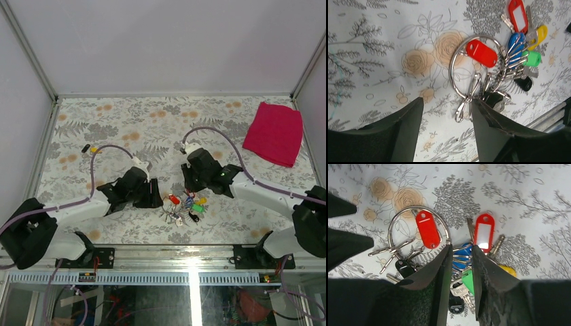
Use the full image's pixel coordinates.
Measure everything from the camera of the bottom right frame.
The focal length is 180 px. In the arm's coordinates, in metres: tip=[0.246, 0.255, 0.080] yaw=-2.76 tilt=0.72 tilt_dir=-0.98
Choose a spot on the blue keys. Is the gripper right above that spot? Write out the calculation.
Blue keys: pixel (462, 251)
Going straight down, the gripper lands at: (473, 232)
Offset right in the image ≈ -0.013 m
Offset up in the image ≈ -0.025 m
Image right, in the arm's axes = (cos(yaw), sin(yaw)) = (cos(-2.76), sin(-2.76)) = (-0.928, -0.372)
Image up, in the arm's axes = (-sin(yaw), cos(yaw)) = (0.372, -0.928)
Move = offset right × image right + offset up × image up = -0.013 × (-0.928, -0.372) + (-0.025) × (0.372, -0.928) = (0.003, 0.028) m
Goal = tip + move = (0.246, 0.255) + (0.003, 0.028) = (0.249, 0.283) m
Distance to move = √(0.003² + 0.028²) = 0.028 m
Lined up (within 0.02 m)? 0.028 ≥ 0.02, so no
